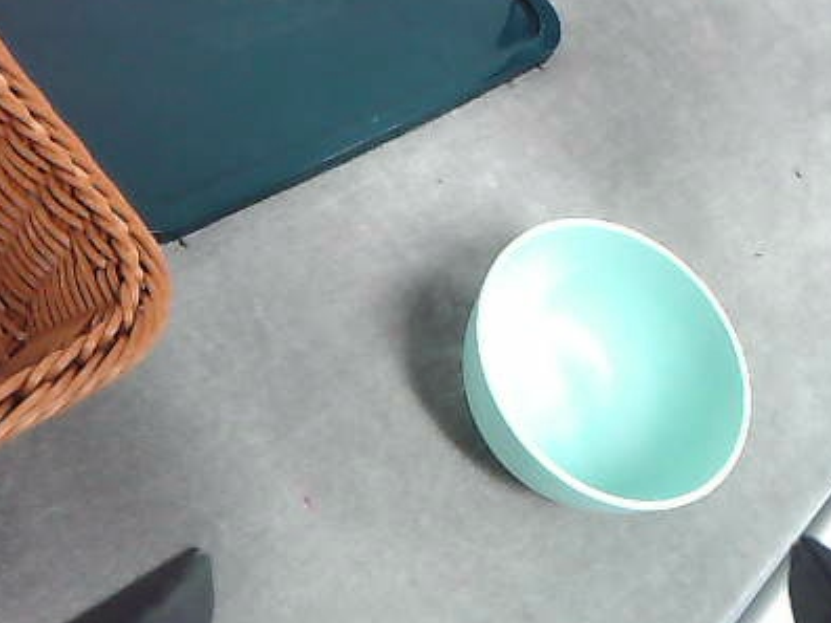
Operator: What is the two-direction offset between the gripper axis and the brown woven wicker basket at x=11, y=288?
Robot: 16.4 cm left / 2.3 cm down
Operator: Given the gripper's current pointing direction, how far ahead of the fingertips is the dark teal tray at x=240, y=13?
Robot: 33.3 cm
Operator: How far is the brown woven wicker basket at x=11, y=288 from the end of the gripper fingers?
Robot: 25.7 cm
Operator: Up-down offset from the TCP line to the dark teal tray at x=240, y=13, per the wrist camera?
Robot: 5.9 cm up
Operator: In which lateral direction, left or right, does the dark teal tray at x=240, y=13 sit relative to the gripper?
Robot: Left
